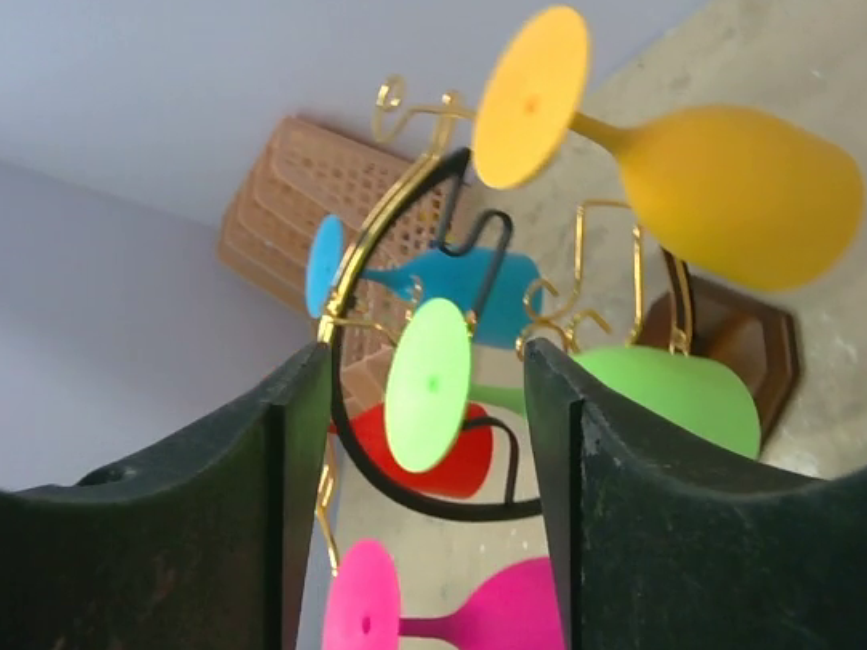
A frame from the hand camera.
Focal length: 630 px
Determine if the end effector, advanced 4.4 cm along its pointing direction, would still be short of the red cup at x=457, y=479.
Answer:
yes
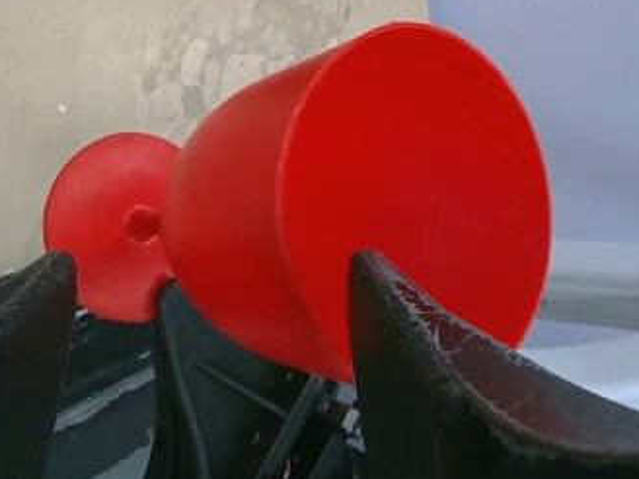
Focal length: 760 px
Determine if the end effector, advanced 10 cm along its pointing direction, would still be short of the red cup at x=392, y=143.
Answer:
no
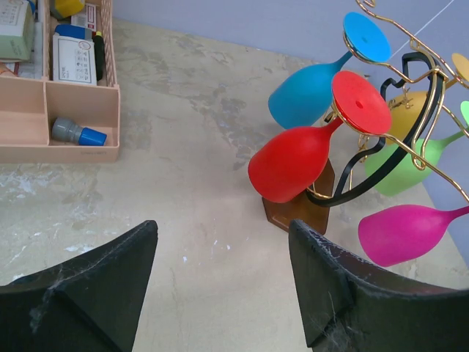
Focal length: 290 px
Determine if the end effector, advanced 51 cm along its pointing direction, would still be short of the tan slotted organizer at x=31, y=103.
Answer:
no
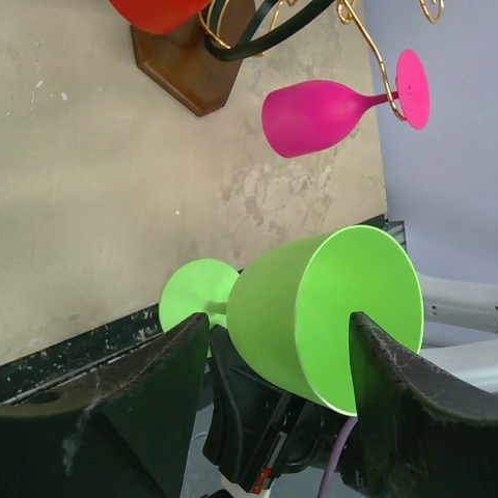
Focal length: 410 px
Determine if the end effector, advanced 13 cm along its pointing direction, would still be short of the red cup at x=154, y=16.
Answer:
yes
